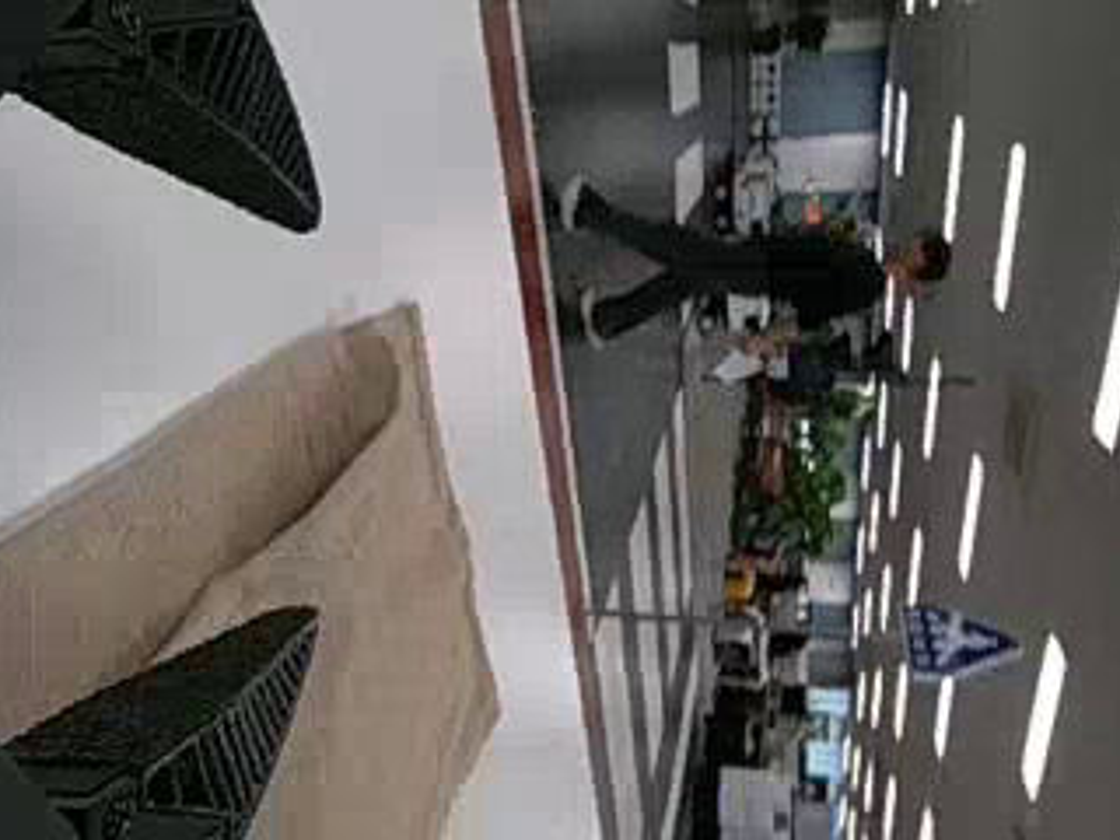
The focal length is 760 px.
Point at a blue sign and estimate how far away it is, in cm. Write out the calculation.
Position in the image: (957, 645)
Endpoints: (904, 644), (1020, 644)
Apparent size = 1020 − 904 = 116 px
True size ≈ 50.5 cm
Depth = focal length × true size ÷ apparent size = 760 × 50.5 ÷ 116 = 330.9 cm
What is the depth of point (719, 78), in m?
9.418
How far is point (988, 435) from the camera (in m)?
6.477
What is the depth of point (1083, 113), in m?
4.534
